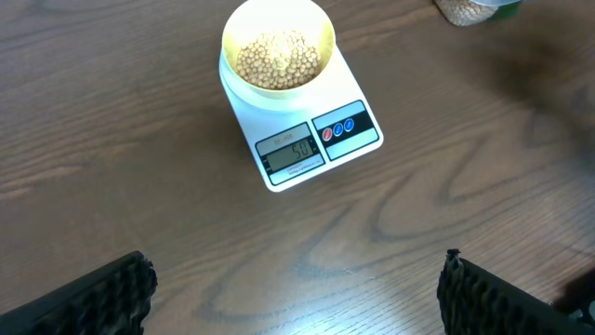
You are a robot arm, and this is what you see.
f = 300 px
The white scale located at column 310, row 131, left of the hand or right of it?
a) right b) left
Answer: a
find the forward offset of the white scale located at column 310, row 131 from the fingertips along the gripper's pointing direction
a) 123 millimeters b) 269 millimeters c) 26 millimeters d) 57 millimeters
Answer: b
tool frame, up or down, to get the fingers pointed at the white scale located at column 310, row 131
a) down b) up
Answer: a
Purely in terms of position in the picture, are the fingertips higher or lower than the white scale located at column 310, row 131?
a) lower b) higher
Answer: a
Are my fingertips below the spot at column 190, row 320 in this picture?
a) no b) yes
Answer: a
